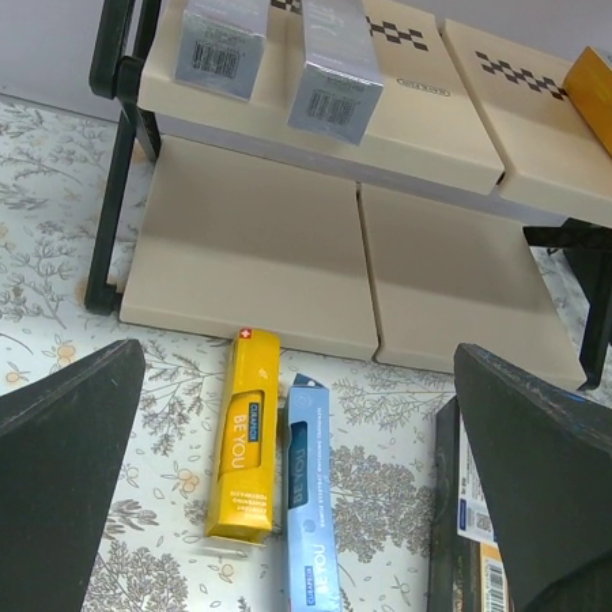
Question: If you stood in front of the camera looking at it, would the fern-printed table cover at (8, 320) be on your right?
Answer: Yes.

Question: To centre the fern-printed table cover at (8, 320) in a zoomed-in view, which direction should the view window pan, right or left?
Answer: Left.

